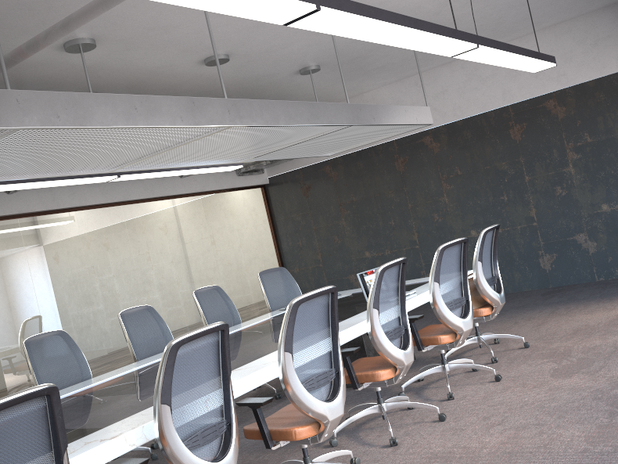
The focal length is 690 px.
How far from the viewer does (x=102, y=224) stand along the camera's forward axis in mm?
9071

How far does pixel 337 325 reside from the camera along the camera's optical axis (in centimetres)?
394

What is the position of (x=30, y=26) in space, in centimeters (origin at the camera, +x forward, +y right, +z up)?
(494, -198, 147)

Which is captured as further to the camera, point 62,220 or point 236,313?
point 62,220

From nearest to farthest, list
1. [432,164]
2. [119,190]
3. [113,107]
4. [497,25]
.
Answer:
1. [113,107]
2. [497,25]
3. [119,190]
4. [432,164]

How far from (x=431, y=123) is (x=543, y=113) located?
2.59 meters

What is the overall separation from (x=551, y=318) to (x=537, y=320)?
161mm

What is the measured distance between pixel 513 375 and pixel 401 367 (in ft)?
4.32

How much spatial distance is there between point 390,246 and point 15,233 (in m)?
5.40

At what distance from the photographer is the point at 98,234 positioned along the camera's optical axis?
900cm

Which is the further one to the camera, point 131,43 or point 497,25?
point 497,25

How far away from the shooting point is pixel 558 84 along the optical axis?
9.04 metres

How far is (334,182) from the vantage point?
11160 mm

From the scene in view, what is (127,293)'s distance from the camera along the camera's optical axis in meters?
9.19

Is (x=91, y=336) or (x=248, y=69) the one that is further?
(x=91, y=336)

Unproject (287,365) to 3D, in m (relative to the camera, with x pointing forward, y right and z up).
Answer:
(3.65, -0.11, -0.70)

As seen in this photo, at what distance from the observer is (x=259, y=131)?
537cm

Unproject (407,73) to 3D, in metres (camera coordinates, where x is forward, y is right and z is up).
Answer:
(9.85, 1.39, 2.25)

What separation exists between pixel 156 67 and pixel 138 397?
3.68 m

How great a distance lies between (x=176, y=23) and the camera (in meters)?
5.60

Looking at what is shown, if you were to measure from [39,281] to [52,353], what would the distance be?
3.00 metres

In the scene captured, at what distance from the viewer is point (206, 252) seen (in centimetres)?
1055

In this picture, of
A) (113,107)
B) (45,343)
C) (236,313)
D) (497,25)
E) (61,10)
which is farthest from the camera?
(497,25)
